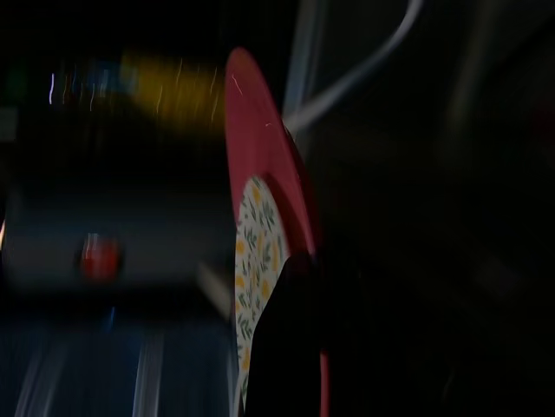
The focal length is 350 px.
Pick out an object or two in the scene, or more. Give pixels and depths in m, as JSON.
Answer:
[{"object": "round pink-rimmed floral plate", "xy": [260, 261], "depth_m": 0.171}]

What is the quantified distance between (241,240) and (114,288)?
0.218m

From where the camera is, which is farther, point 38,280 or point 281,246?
point 38,280

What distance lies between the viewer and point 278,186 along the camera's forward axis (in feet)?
0.464

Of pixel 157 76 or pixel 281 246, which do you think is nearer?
pixel 281 246

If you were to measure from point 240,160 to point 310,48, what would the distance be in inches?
7.70

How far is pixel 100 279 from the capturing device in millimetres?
350

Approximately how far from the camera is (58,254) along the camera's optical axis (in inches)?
13.14

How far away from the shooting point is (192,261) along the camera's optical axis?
0.372 meters

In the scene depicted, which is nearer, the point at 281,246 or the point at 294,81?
the point at 281,246

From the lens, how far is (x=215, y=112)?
0.407 meters

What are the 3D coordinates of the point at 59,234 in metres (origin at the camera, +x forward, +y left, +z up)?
(0.335, 0.210, -0.025)

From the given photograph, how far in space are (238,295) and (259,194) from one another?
0.256ft

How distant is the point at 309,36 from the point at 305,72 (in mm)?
37

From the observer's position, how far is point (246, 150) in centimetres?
19.5

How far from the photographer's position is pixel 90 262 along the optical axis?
34.4cm

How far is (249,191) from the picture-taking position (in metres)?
0.191

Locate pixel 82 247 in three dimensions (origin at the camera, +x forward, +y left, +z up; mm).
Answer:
(341, 191, -39)
